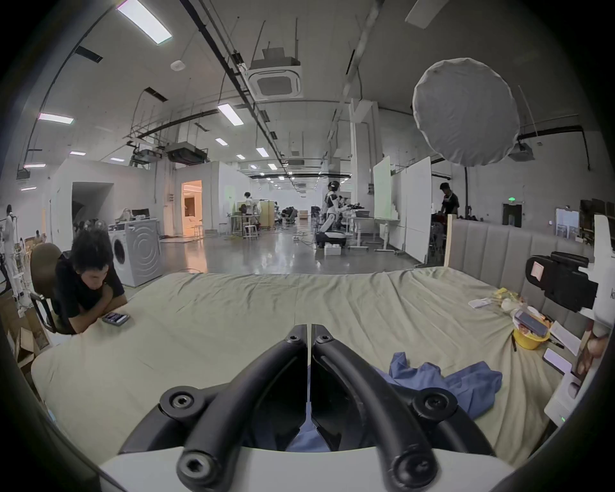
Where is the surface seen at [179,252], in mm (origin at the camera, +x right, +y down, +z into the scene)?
(-3341, 149, 4009)

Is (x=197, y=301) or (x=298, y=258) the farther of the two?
(x=298, y=258)

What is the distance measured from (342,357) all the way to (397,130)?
337.88 inches

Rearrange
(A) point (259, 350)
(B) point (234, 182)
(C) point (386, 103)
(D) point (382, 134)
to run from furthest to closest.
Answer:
(B) point (234, 182)
(D) point (382, 134)
(C) point (386, 103)
(A) point (259, 350)

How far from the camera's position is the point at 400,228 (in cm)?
360.7

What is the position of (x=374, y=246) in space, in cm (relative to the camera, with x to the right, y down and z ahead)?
(165.0, -1.7, 431.6)

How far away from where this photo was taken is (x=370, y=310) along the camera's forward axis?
638 millimetres

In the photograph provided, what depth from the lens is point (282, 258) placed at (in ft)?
11.579

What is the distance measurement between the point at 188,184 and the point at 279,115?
461.0cm

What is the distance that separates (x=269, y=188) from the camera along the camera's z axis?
729.3 centimetres

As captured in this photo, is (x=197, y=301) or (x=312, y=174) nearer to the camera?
(x=197, y=301)

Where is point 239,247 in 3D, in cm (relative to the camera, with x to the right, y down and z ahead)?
(-174.8, 2.4, 449.0)

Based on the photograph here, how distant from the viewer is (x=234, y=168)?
7204 millimetres

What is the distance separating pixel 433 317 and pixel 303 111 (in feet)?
24.366

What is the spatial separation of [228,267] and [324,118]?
21.047ft

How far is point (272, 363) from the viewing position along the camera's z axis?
6.8cm

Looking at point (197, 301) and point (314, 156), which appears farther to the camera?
point (314, 156)

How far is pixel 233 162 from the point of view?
720.1 centimetres

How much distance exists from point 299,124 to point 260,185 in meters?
3.016

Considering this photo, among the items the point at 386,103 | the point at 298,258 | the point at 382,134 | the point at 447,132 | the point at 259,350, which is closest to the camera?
the point at 259,350

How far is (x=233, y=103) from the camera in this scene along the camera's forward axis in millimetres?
3570

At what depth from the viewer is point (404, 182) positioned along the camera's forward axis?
10.765 feet

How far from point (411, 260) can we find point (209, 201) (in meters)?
6.912
